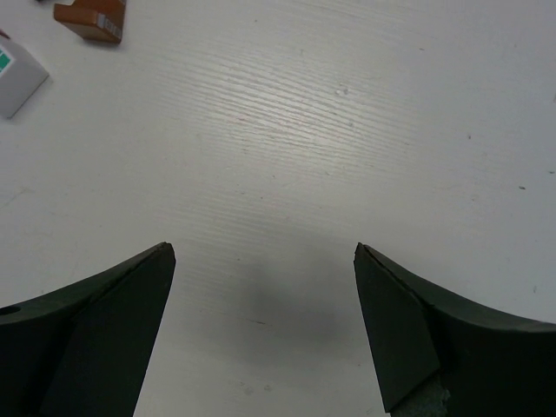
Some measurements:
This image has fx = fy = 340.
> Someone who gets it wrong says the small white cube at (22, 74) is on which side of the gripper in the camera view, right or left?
right
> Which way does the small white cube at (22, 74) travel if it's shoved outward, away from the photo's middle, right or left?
left
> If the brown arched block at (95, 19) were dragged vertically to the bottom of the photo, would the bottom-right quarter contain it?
no
